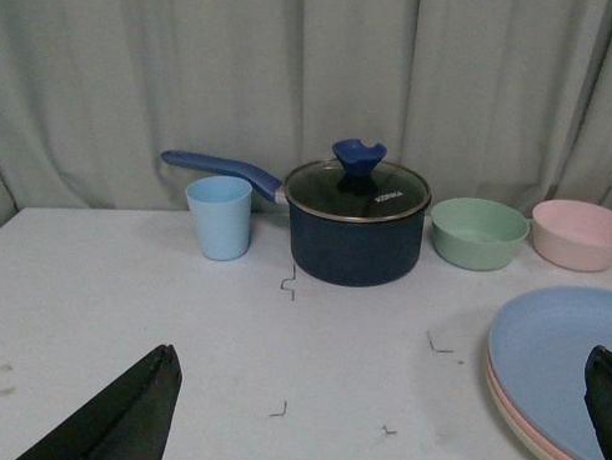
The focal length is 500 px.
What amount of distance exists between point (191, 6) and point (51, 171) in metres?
0.30

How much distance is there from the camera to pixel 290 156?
64.8cm

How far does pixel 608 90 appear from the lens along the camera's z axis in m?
0.58

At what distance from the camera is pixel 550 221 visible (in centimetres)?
65.1

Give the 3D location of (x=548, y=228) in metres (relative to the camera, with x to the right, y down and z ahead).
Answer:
(0.324, -0.002, 0.651)

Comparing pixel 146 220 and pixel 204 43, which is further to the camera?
pixel 146 220

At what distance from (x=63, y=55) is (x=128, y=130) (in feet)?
0.35

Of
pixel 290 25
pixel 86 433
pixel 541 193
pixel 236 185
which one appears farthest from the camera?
pixel 541 193

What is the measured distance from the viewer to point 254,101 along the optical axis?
0.61m

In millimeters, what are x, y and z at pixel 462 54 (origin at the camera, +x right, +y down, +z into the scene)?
(177, -197, 558)

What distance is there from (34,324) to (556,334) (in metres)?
0.52

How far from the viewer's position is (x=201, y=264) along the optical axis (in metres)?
0.61

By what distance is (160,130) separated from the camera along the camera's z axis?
64.0 cm

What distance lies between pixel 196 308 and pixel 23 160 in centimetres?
34.1

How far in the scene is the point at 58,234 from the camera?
67.6cm

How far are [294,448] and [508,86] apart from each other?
47.3 cm

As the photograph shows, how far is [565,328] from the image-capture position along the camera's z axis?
46.7 cm

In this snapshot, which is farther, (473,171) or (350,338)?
(473,171)

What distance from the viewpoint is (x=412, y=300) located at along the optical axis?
1.767ft

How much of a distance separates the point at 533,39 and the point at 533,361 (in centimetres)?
36.3

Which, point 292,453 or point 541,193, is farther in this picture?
point 541,193

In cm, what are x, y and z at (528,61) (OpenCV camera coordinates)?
(26.1, -19.7, 57.6)

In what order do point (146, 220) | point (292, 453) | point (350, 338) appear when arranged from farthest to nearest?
1. point (146, 220)
2. point (350, 338)
3. point (292, 453)
